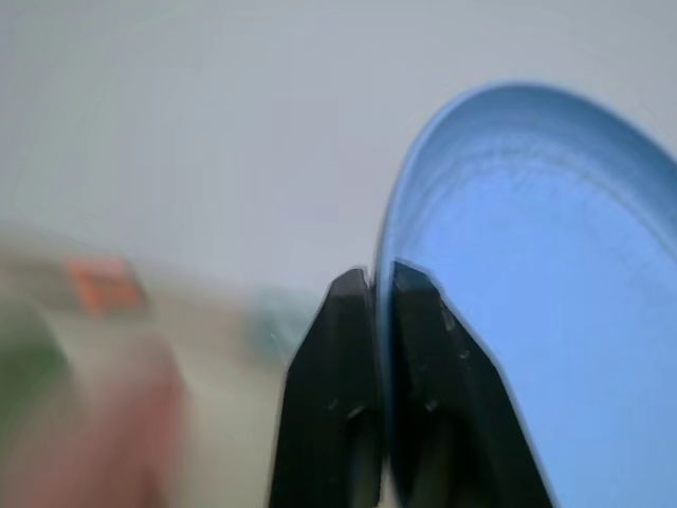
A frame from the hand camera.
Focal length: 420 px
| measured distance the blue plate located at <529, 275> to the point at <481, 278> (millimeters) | 22 |
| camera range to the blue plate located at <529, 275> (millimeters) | 140 |
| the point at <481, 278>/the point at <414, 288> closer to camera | point at <414, 288> |
